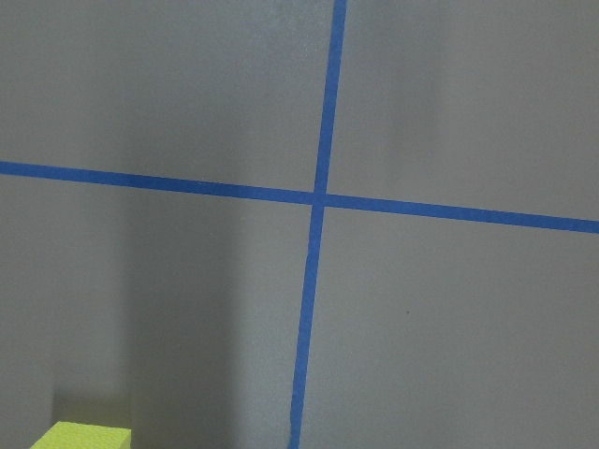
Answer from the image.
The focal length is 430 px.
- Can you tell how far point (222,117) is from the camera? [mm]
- Close to 340mm.
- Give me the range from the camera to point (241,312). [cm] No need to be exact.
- Somewhere near 35cm.
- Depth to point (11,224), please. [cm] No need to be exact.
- 34cm from the camera.
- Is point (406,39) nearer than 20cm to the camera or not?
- no
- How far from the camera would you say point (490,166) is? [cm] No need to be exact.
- About 35cm from the camera.
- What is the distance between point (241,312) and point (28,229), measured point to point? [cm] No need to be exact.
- Best guess: 18cm.
